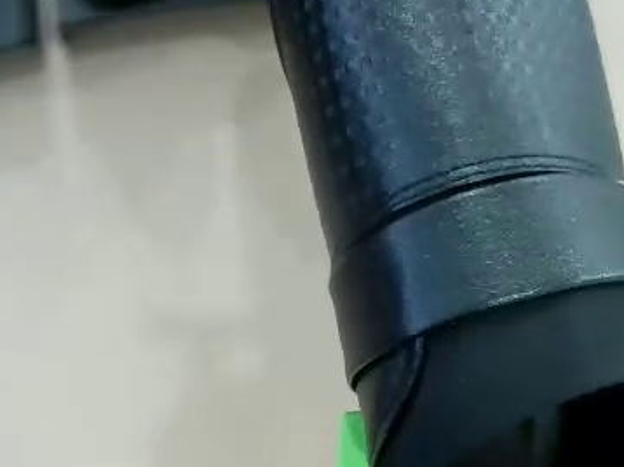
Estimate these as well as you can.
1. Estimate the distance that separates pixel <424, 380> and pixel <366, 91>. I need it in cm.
Best guess: 5.4 centimetres.
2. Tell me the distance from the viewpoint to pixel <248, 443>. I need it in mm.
It's roughly 408 millimetres from the lens.
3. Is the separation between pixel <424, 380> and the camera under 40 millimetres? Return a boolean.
false
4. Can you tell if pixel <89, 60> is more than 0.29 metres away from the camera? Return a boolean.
true
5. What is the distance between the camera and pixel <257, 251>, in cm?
43.2 centimetres from the camera.
